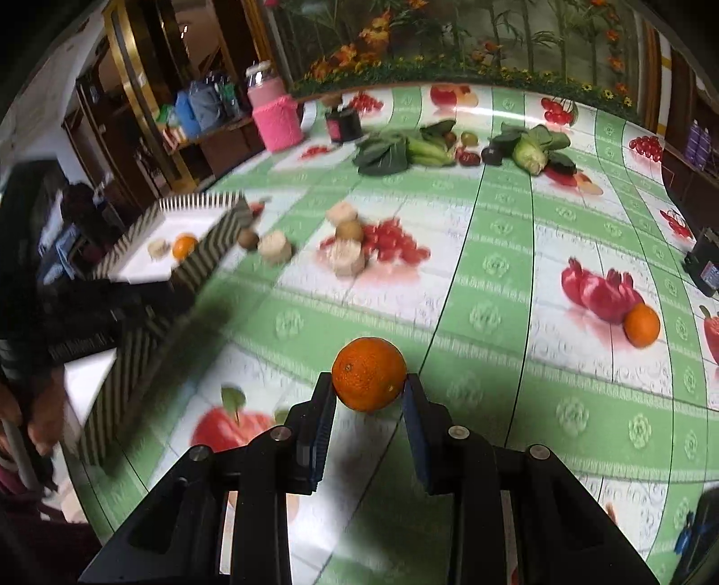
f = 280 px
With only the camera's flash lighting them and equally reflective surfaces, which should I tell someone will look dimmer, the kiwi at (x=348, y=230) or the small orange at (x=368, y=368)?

The kiwi.

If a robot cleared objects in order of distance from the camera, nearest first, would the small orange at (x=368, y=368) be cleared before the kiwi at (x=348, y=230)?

Yes.

